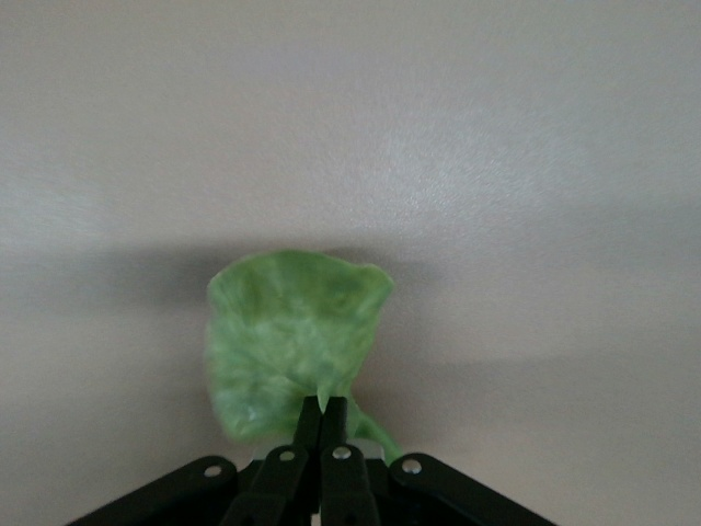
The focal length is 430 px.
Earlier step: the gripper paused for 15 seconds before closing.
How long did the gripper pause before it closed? It paused for 15 seconds before closing.
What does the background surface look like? It is a plain, pale grey surface with a slight sheen and some soft shadows.
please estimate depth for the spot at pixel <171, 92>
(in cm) 17.4cm
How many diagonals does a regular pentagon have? A regular pentagon has five diagonals.
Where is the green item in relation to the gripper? The green leafy item is held between the tips of the gripper's jaws.
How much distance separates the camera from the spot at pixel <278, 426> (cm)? 15.6cm
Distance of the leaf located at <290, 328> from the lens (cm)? 15.3cm
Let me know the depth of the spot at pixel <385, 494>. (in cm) 10.8cm
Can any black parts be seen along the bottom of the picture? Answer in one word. Yes
